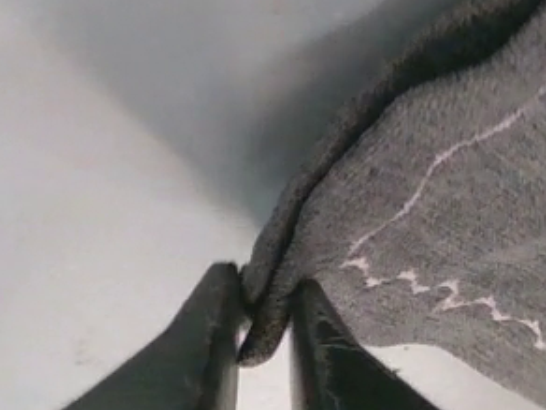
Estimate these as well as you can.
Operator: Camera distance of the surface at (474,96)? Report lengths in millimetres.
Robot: 132
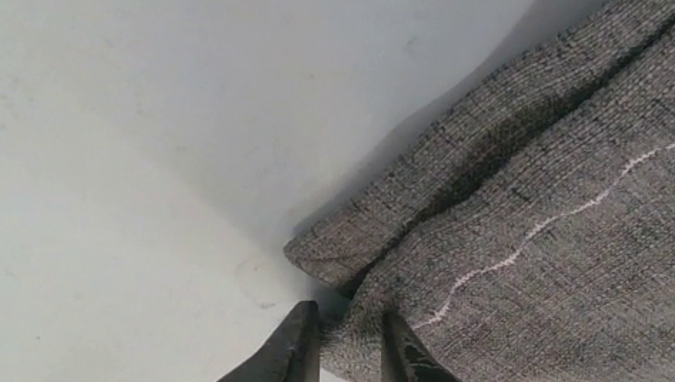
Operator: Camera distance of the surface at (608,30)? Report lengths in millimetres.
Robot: 109
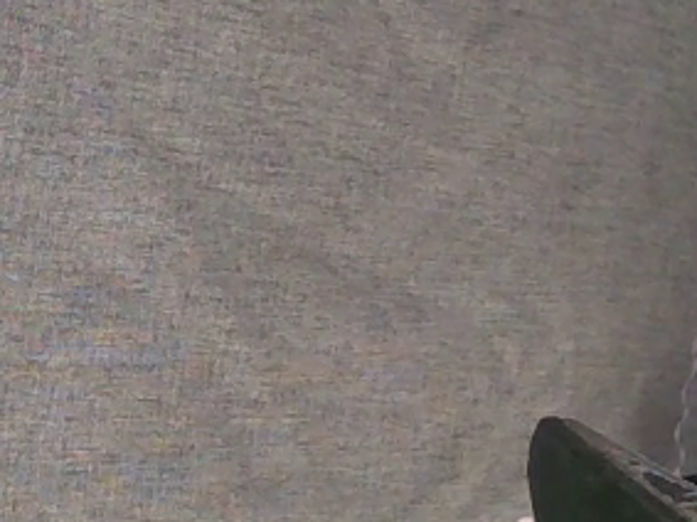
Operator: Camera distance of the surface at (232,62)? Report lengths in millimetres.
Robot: 338
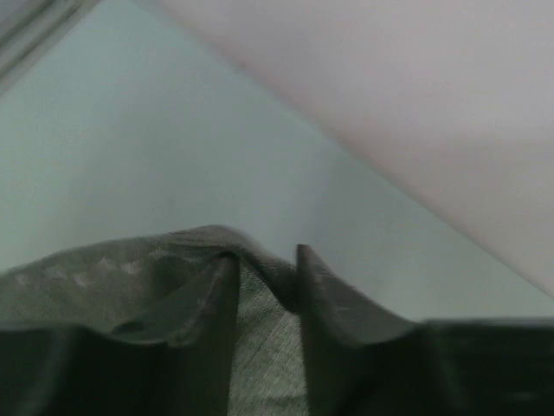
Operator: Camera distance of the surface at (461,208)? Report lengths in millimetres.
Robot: 629
